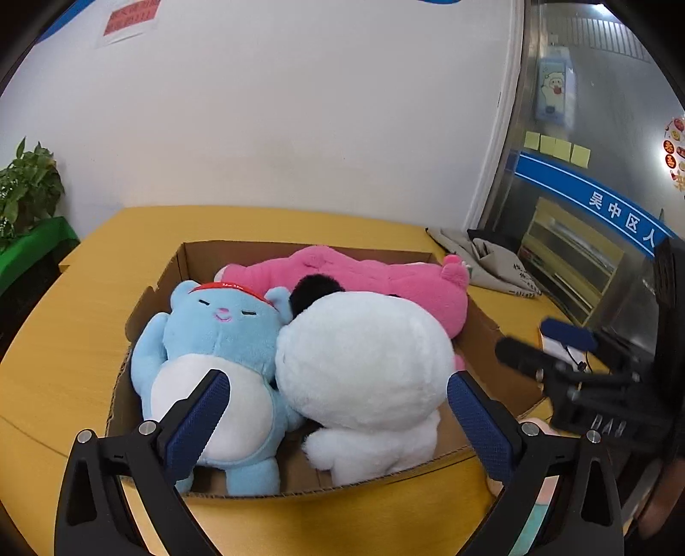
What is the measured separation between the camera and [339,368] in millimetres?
171

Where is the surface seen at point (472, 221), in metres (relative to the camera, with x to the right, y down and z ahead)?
(0.560, -0.306, 0.968)

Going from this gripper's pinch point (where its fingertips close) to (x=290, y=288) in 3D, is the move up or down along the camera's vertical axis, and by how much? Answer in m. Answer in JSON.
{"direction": "up", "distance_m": 0.042}

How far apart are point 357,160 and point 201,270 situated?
0.612m

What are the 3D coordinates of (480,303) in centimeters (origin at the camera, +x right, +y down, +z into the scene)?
(33.2, 2.1, 55.2)

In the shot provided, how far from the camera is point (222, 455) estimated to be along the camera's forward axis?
0.151 meters

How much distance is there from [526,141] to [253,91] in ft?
3.305

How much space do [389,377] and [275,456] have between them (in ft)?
0.480

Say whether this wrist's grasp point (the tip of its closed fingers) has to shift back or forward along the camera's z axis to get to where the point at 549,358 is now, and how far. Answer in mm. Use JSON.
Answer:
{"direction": "back", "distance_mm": 25}

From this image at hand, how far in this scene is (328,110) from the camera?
645mm

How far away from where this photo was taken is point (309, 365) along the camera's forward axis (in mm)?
179

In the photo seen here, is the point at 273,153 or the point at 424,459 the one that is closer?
the point at 424,459

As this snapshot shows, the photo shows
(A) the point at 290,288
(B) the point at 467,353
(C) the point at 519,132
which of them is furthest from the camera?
(C) the point at 519,132

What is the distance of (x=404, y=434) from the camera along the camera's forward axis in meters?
0.185

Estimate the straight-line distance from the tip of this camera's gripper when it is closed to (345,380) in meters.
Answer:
0.045

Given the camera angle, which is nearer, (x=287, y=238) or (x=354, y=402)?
(x=354, y=402)

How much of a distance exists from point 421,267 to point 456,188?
726 mm

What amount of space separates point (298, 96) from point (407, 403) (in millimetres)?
799

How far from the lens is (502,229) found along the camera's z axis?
0.933m

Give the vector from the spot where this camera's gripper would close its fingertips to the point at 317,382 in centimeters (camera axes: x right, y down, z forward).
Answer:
(-1.4, 2.6, 4.4)

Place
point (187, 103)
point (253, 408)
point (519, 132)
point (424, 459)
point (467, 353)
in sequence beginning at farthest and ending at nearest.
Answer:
point (519, 132) → point (187, 103) → point (467, 353) → point (424, 459) → point (253, 408)

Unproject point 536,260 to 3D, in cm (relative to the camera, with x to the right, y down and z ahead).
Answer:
(73.6, -12.6, 76.9)

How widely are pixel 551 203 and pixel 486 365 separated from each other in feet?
2.523

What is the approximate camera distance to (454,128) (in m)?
0.729

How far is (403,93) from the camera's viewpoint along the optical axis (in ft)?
2.091

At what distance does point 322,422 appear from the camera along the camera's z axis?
188 millimetres
